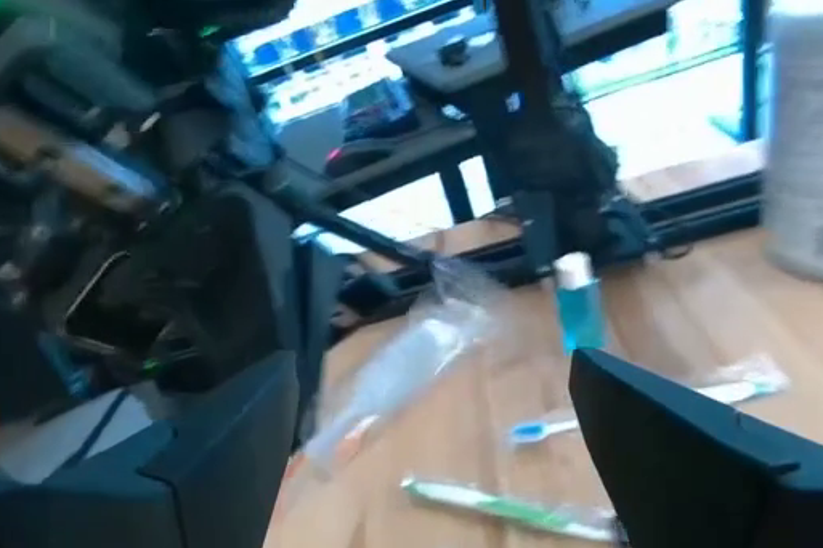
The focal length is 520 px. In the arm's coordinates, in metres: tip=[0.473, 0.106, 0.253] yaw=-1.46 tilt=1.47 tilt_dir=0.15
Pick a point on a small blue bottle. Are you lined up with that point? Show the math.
Small blue bottle: pixel (578, 292)
Where the gripper would land if it went straight down: below the picture
Gap right in the picture ~ 0.080 m
Gap up in the picture ~ 0.281 m
Picture right, in the arm's axes = (cos(yaw), sin(yaw)) = (cos(-1.46), sin(-1.46)) = (0.111, -0.994)
Picture up, in the arm's axes = (-sin(yaw), cos(yaw)) = (0.994, 0.111)
Move = gap right * picture right + gap up * picture up = 0.080 * (0.111, -0.994) + 0.281 * (0.994, 0.111) = (0.288, -0.048) m
Target = tip + move = (0.473, 0.106) + (0.288, -0.048) = (0.761, 0.058) m
Length of the move = sqrt(0.288**2 + (-0.048)**2) = 0.292 m
Lined up (within 0.02 m)? 0.292 >= 0.02, so no
